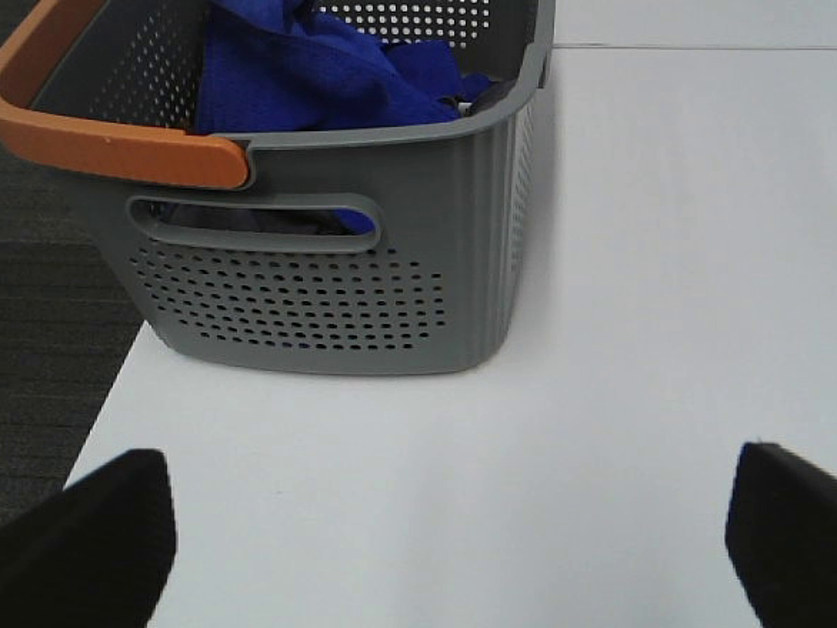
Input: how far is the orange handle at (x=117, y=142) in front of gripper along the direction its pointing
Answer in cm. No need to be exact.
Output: 20 cm
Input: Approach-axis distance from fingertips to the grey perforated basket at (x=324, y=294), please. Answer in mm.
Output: 253 mm
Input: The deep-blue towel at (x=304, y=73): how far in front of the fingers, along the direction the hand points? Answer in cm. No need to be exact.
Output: 38 cm
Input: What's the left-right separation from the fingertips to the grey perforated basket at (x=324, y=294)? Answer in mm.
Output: 64 mm left
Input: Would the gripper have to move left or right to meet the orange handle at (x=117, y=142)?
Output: Left
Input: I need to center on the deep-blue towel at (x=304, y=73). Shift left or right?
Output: Left
